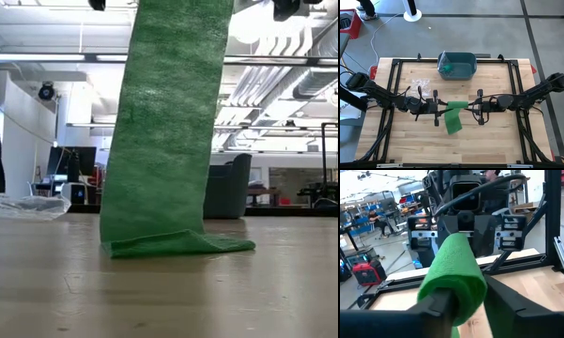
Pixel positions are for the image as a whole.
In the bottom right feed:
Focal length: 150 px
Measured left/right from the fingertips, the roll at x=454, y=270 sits 1.0 cm left.
